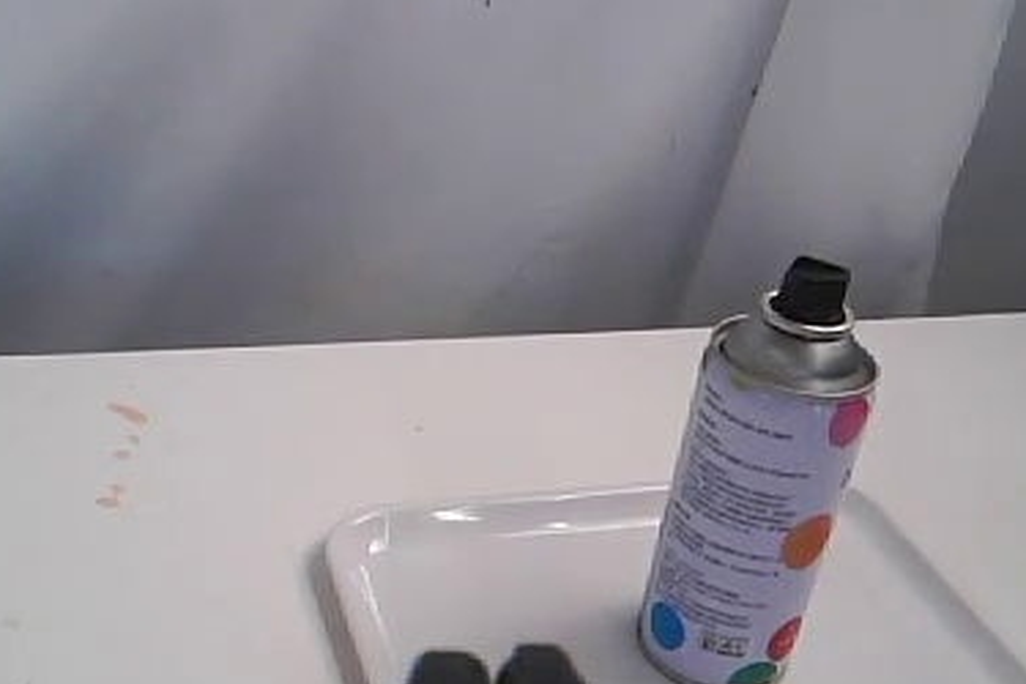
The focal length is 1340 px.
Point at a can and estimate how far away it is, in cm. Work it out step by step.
Position in the image: (759, 515)
Edges: (680, 453), (843, 499)
Apparent size = sqrt((843 - 680)^2 + (499 - 453)^2) = 169 px
Physical size: about 6.1 cm
Distance from the camera = focal length * physical size / apparent size = 1340 * 6.1 / 169 = 48.4 cm
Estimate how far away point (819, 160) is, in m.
0.929
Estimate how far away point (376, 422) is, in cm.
68.9
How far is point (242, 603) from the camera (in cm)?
55.2
